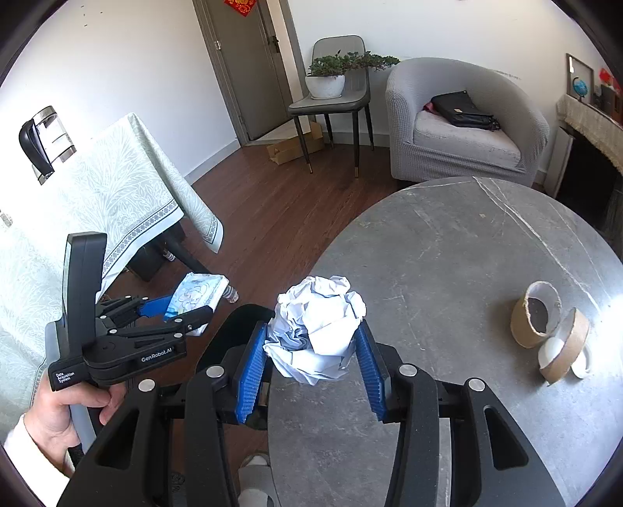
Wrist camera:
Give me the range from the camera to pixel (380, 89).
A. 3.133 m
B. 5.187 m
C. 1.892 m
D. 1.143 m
D

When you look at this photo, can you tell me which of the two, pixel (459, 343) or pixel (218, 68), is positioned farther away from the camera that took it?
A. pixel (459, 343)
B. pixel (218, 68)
B

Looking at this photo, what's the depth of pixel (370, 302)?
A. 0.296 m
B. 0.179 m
B

